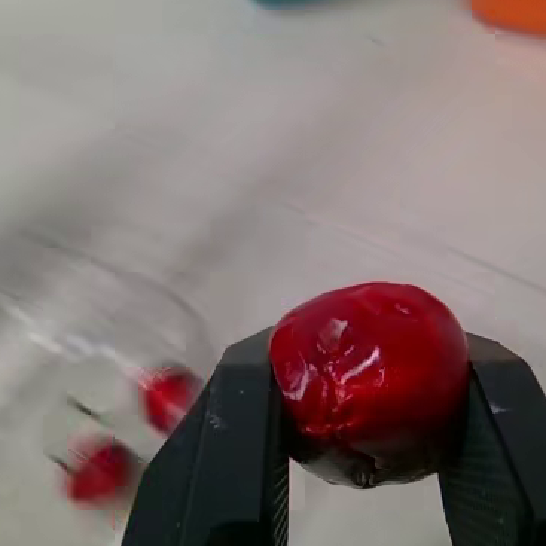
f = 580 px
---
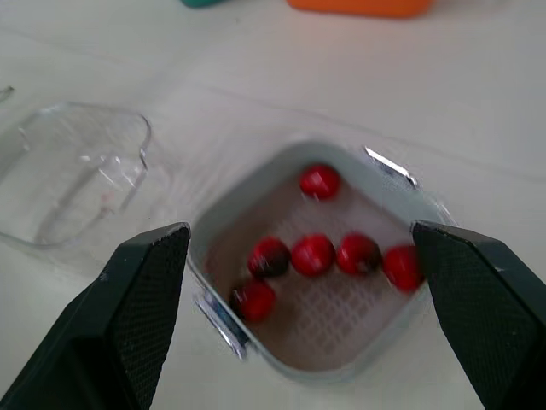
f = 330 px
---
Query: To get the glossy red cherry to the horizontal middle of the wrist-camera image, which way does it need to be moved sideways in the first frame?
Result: right
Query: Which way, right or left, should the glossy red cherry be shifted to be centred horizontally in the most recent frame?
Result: left
